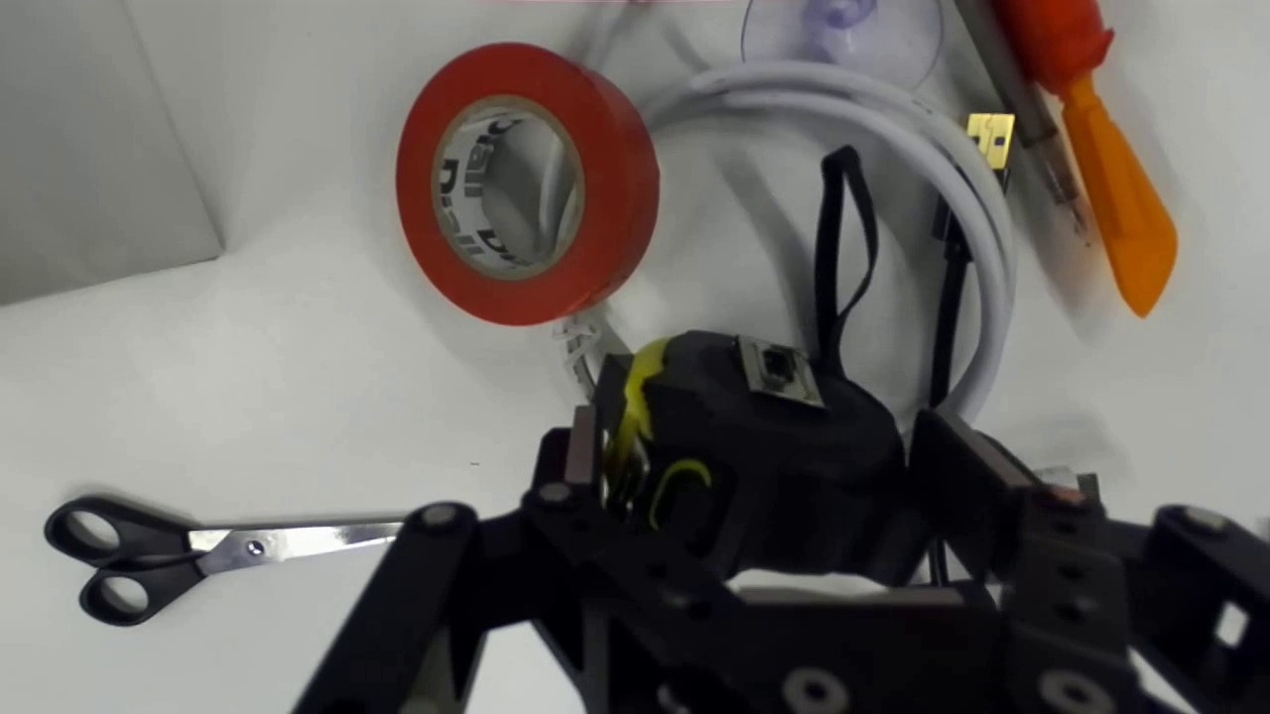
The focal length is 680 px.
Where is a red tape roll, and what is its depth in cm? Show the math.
Location: (625, 198)
Endpoints: (481, 47), (570, 313)
Apparent size = sqrt((570 - 481)^2 + (313 - 47)^2) = 280 px
True size: about 6.4 cm
Depth = focal length * true size / apparent size = 680 * 6.4 / 280 = 15.5 cm
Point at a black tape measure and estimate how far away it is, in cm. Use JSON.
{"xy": [764, 445], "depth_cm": 14.4}
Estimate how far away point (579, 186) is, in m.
0.156
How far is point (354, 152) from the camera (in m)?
0.193
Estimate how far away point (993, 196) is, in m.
0.167
